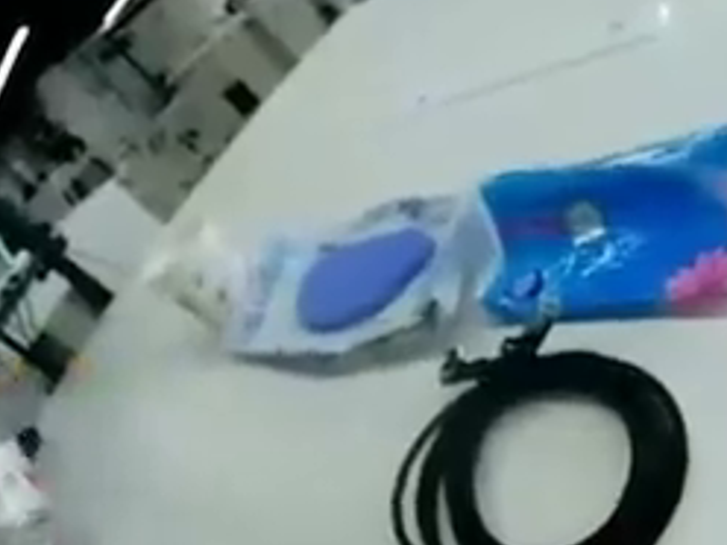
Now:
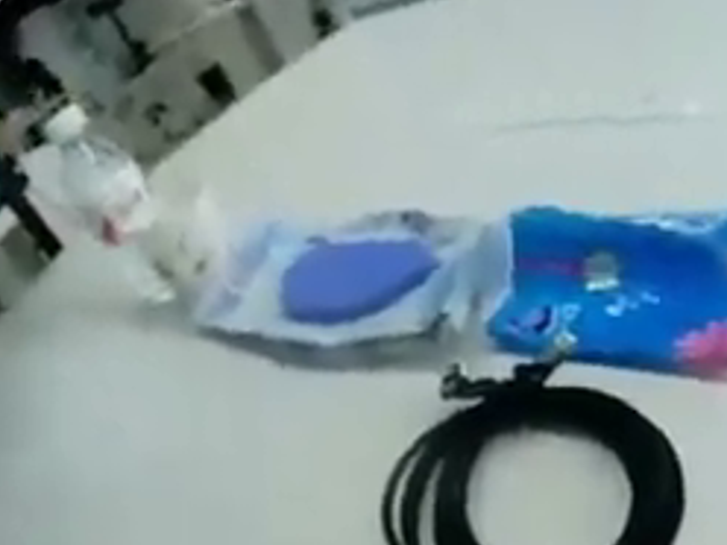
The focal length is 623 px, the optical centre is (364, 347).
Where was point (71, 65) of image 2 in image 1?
[95, 116]
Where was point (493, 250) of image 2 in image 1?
[475, 225]
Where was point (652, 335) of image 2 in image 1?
[641, 280]
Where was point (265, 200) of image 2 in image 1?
[281, 215]
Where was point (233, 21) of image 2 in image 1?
[241, 34]
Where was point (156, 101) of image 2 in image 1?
[187, 128]
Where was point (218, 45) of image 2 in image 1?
[233, 60]
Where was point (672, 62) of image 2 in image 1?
out of view
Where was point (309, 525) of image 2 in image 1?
[341, 530]
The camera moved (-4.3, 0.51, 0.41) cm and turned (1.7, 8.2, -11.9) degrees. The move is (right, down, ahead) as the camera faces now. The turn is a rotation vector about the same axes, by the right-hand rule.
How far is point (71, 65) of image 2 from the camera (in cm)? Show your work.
Same point in image 1: (95, 116)
Lens distortion: too large to triangulate
Depth by eye ≈ 416.0 cm
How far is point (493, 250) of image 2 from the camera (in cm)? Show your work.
Same point in image 1: (475, 225)
Lens distortion: small
With the camera's turn undone = (475, 225) rotated by (-1.7, -8.2, 11.9) degrees = (405, 262)
Shift in x = 405 - 493 = -88 px
Pixels from centre = 405 - 364 = 41 px
Depth = (focal length × move right - pixels from centre × move ahead) / shift = (623 × (-4.3) - 41 × 0.41) / (-88) = (-2678.9 - 16.81) / (-88) = -2695.71 / (-88) = 30.6 cm
